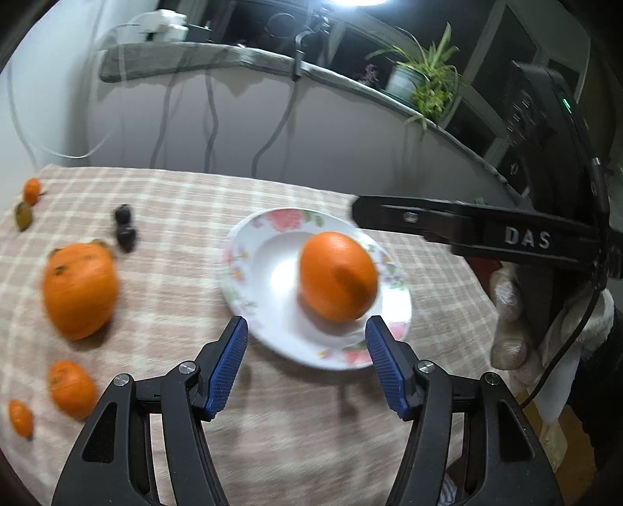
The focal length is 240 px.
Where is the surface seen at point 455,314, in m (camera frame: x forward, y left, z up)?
(0.287, -0.211, -0.079)

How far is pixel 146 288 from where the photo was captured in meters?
0.172

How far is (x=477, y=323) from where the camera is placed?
0.958 feet

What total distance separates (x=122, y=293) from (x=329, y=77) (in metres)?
0.499

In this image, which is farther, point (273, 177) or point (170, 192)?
point (273, 177)

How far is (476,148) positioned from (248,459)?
2134mm

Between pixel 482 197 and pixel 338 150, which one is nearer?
pixel 338 150

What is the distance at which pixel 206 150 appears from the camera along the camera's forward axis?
455 millimetres

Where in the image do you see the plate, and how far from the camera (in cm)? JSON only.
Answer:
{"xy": [238, 288], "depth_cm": 17.7}

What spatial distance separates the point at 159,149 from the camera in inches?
16.42

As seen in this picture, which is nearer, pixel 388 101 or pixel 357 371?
pixel 357 371

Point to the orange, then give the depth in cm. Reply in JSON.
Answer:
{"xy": [337, 276], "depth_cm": 18.2}

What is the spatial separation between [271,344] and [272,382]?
0.037 metres

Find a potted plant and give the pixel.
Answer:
(421, 82)

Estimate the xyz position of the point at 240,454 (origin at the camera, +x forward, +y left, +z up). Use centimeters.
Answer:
(11.3, 4.3, -12.8)

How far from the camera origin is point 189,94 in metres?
0.350

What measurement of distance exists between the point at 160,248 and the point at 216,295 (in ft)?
0.257

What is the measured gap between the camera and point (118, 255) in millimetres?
179

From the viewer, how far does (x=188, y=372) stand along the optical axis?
0.072 m

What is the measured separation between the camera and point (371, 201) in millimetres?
122
